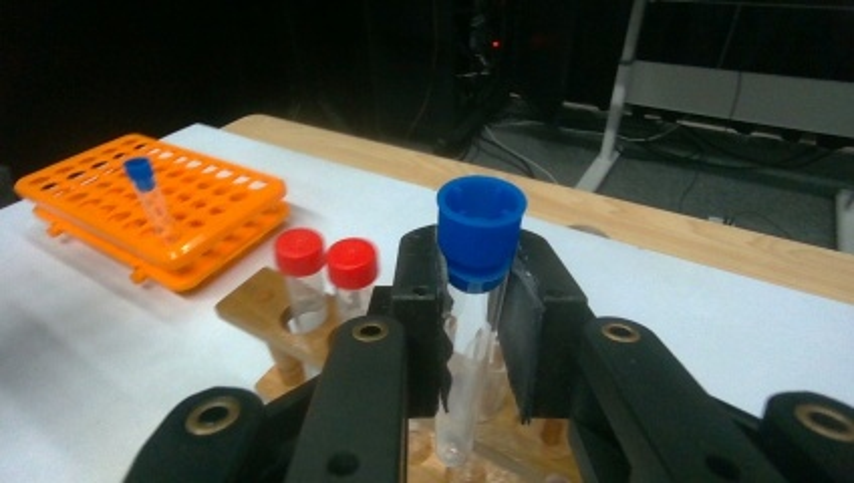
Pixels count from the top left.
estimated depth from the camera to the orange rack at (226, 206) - 14 inches
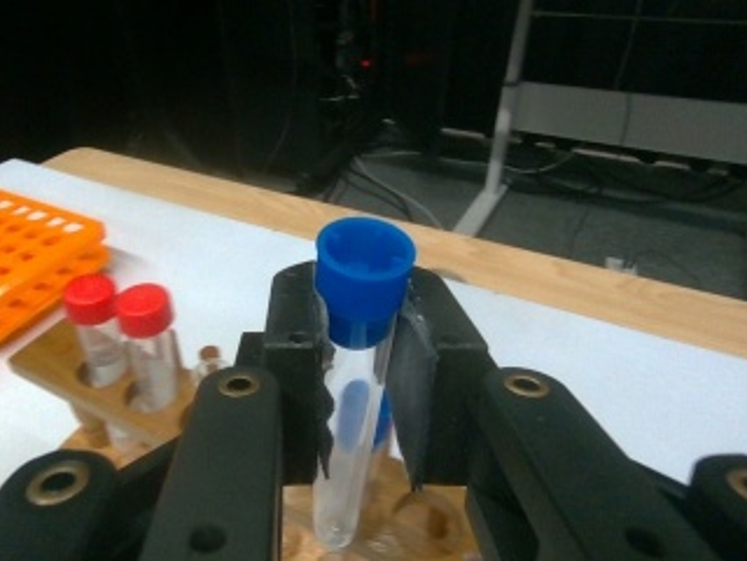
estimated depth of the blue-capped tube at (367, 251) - 3 inches
